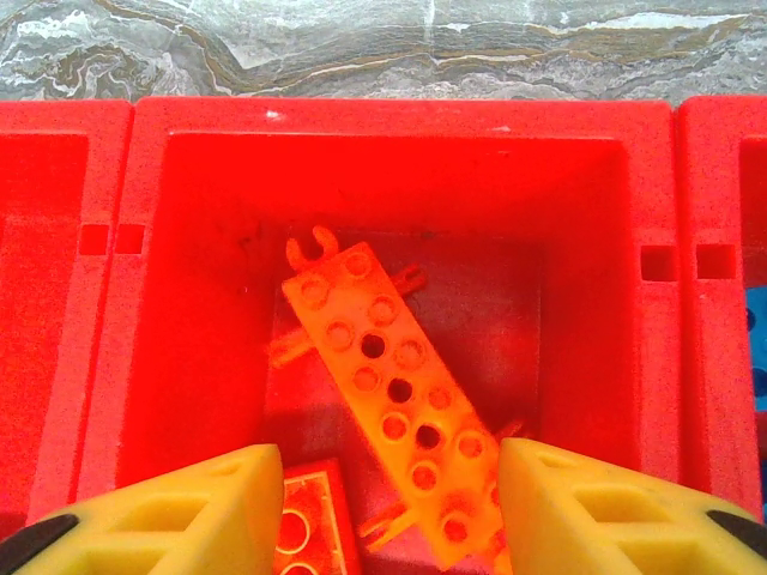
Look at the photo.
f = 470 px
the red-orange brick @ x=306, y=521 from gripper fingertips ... 6 cm.
